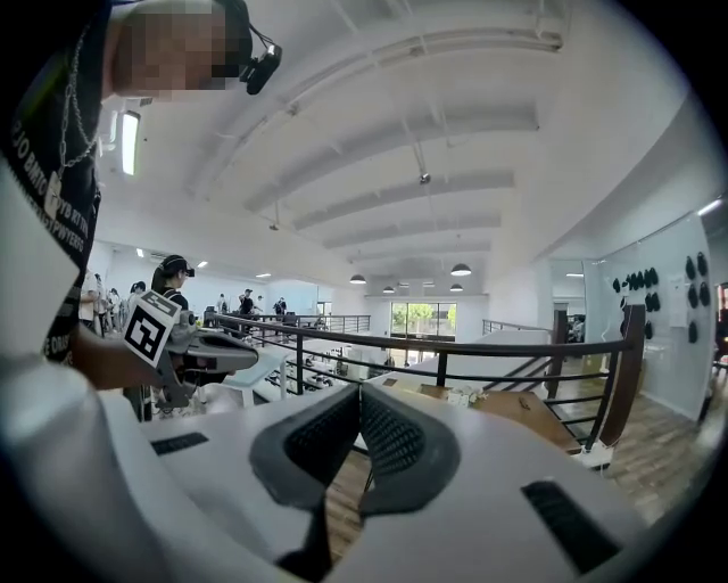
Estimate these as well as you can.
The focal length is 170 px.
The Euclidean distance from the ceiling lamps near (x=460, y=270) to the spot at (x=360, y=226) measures 10.2 feet.
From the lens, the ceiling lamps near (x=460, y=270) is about 13.0 feet away.
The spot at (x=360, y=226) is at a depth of 16.3 feet.
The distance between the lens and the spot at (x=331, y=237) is 18.8 feet.
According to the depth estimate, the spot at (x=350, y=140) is 6.8 feet from the camera.
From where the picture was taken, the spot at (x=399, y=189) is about 11.0 feet away.
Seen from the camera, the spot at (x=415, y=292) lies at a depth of 20.4 feet.
